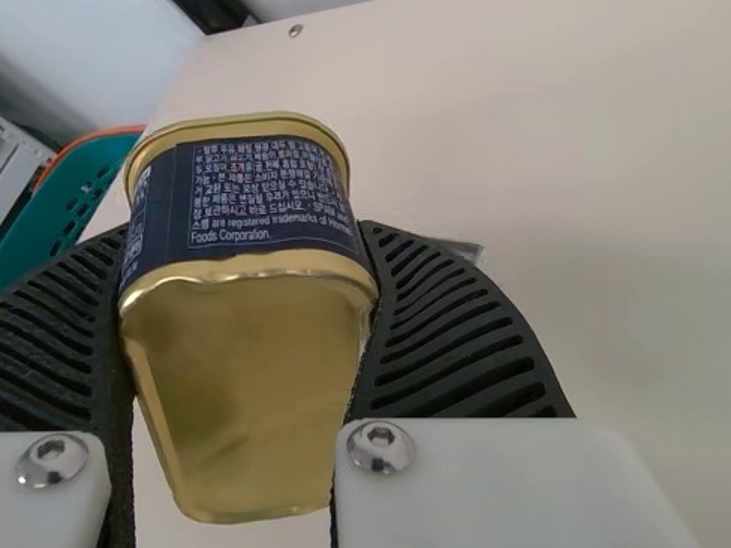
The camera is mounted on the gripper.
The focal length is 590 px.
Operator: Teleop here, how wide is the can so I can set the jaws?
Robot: Approx. 4.1 centimetres
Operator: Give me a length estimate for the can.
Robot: Approx. 8.5 centimetres
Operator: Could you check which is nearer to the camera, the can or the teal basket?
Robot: The can
